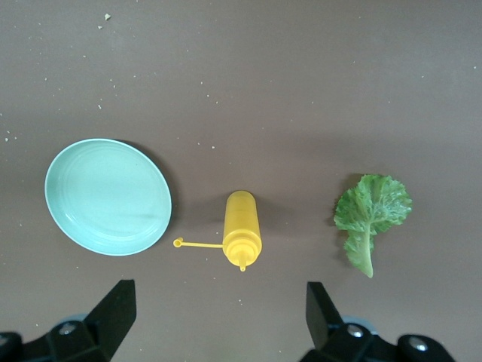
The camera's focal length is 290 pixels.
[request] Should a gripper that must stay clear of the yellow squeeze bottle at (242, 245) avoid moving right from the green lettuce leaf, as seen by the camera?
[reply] no
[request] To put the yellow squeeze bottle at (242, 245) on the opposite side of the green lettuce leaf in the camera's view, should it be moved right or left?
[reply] right
